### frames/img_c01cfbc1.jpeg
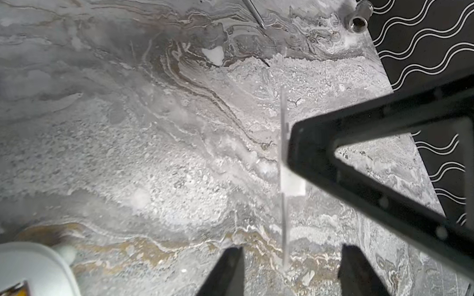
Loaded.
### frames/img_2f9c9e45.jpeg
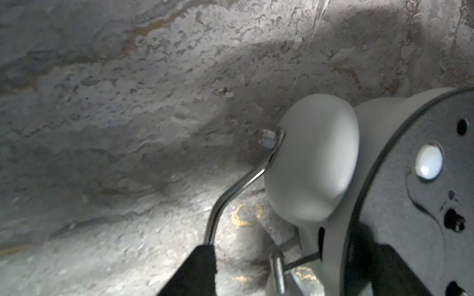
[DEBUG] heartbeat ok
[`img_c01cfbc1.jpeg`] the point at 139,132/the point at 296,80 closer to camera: The point at 139,132
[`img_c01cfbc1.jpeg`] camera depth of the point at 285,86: 0.303 metres
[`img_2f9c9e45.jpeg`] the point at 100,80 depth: 0.119 metres
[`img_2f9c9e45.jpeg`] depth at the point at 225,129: 0.133 metres
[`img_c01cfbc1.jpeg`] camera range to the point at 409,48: 0.428 metres
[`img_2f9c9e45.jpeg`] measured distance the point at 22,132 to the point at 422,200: 0.141 metres
